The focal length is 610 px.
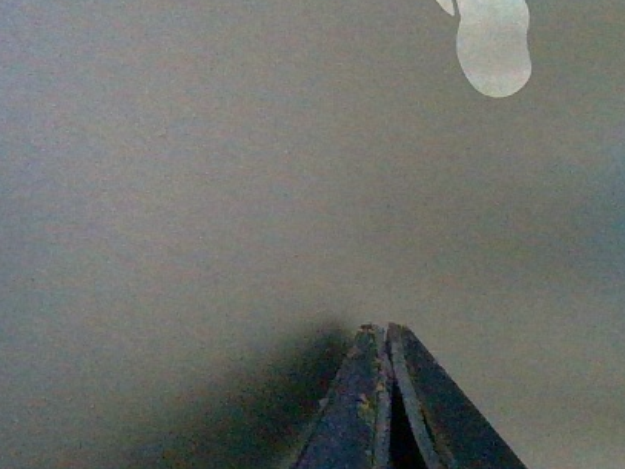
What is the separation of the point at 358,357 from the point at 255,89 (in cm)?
4.4

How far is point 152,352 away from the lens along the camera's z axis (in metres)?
0.085

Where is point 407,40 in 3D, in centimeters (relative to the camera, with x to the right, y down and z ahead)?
(1.8, -3.7, 11.5)

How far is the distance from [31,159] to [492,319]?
0.303 feet

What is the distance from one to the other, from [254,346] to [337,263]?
2.0 cm

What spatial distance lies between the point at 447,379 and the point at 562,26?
4.74 inches

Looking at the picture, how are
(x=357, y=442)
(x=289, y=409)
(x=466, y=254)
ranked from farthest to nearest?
(x=466, y=254) > (x=289, y=409) > (x=357, y=442)

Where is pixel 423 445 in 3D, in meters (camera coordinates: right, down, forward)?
(0.014, 0.026, 0.077)

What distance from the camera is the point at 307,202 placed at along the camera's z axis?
0.330 ft

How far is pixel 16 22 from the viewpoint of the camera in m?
0.076

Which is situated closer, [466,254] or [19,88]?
[19,88]

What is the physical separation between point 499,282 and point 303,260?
0.051 meters

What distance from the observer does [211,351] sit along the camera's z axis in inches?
3.53

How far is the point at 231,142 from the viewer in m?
0.093

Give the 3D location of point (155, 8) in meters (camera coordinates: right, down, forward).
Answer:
(-0.022, -0.032, 0.086)

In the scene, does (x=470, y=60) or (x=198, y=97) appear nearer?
(x=198, y=97)

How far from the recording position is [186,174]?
0.089 m

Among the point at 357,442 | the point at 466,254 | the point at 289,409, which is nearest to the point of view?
the point at 357,442

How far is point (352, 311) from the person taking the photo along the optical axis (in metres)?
0.105

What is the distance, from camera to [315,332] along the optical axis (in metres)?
0.100

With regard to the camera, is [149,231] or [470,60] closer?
[149,231]

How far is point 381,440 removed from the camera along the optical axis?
0.241ft

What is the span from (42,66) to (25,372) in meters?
0.038
